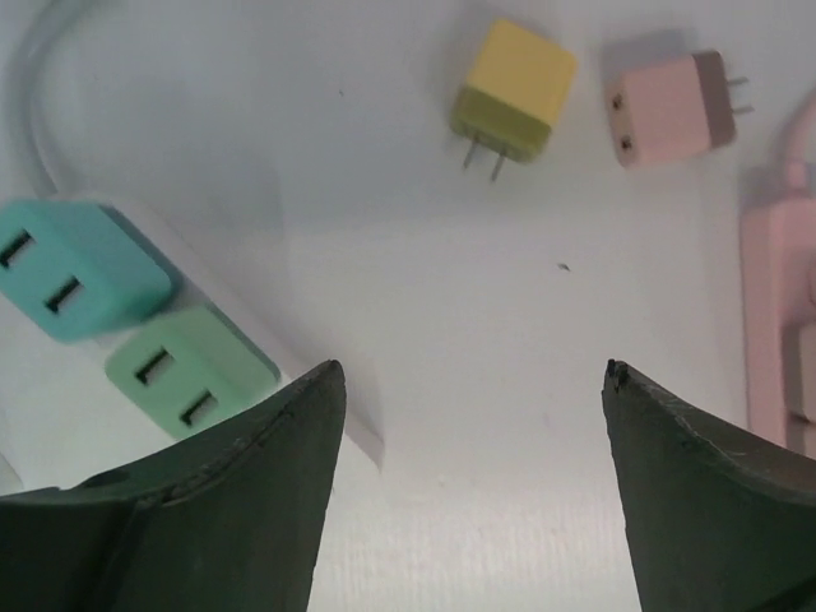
With the plug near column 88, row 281 as reference, answer right or left: where is the pink power strip in the image?
Answer:
right
To place the pink power strip at the adapter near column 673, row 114, would a person move it down or up in the picture?
Answer:
up
Given a maximum jaw aperture of 9 cm, is the adapter too wide to be grasped between the jaws?
Answer:
nope
The plug stays where it is. Does the adapter need to be moved left or right to reach it?
Answer:
left
If the robot picked up the plug and carried it to the pink power strip, would that object end up farther from the camera or closer to it than where it started?
Answer:
farther
